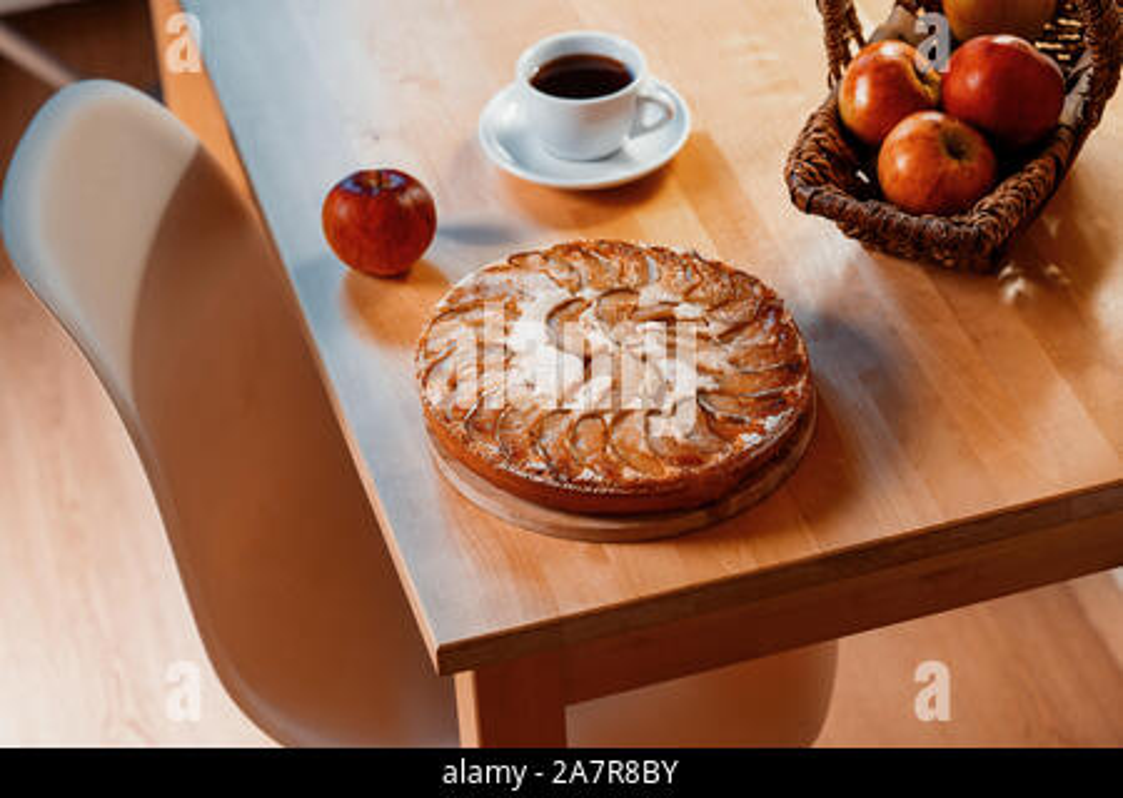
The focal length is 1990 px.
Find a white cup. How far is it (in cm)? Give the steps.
Pixel: (590, 113)
Edges: (520, 86), (672, 115)
Size in the image = √((672 − 520)² + (115 − 86)²) = 155 px
Actual size ≈ 11.1 cm
Depth = focal length × actual size / size in the image = 1990 × 11.1 / 155 = 142.5 cm
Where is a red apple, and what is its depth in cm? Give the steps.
Pixel: (1004, 88)
Edges: (949, 63), (1059, 113)
Size in the image = √((1059 − 949)² + (113 − 63)²) = 121 px
Actual size ≈ 8.0 cm
Depth = focal length × actual size / size in the image = 1990 × 8.0 / 121 = 131.6 cm
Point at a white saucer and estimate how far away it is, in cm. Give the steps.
Pixel: (575, 173)
Edges: (480, 143), (677, 150)
Size in the image = √((677 − 480)² + (150 − 143)²) = 197 px
Actual size ≈ 14.4 cm
Depth = focal length × actual size / size in the image = 1990 × 14.4 / 197 = 145.5 cm
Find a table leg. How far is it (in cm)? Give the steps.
Pixel: (512, 704)
Edges: (457, 711), (562, 697)
Size in the image = √((562 − 457)² + (711 − 697)²) = 106 px
Actual size ≈ 6.5 cm
Depth = focal length × actual size / size in the image = 1990 × 6.5 / 106 = 122.0 cm
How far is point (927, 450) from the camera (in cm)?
124.2
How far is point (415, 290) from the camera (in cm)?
135.9
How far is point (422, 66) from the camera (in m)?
1.556
